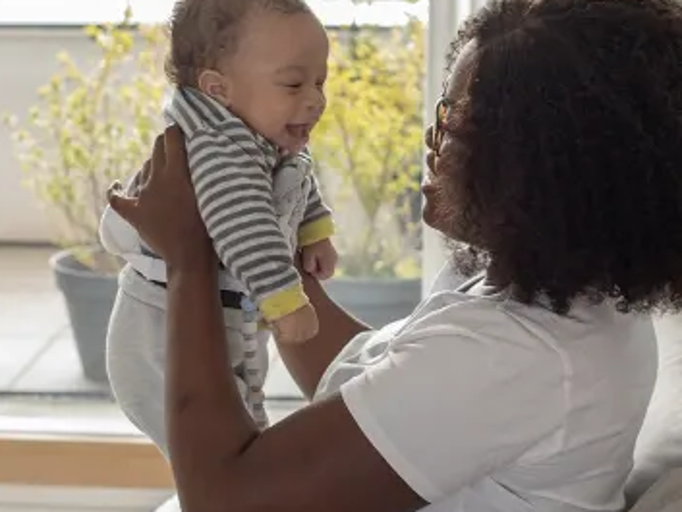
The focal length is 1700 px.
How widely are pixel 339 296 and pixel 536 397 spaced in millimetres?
1928

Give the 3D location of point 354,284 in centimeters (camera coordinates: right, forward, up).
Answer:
(3, 335, -6)

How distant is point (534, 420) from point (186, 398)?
343mm

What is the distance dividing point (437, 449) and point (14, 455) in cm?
211

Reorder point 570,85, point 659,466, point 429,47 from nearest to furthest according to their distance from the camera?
point 570,85
point 659,466
point 429,47

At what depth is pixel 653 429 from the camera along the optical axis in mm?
1809

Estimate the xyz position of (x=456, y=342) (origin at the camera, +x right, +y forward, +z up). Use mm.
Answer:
(97, 1429, -73)

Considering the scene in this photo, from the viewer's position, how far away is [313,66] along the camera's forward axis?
1882 mm

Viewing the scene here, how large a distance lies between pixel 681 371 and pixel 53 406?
74.8 inches

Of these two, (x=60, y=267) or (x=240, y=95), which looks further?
(x=60, y=267)

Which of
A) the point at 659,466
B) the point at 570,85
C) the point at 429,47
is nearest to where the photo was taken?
the point at 570,85

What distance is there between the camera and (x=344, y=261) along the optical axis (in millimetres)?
3347

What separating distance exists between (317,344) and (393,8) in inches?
53.7

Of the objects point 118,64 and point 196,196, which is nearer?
point 196,196

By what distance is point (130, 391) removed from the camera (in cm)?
201

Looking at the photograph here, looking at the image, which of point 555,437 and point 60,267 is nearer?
point 555,437

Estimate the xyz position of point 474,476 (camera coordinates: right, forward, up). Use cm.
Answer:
(11, 145, -19)

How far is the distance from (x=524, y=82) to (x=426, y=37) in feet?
5.53

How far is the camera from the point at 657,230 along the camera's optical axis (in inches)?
56.5

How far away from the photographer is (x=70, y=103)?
11.3ft

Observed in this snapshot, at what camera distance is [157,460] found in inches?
131

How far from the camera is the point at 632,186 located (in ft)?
4.62

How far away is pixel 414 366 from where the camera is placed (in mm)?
1424
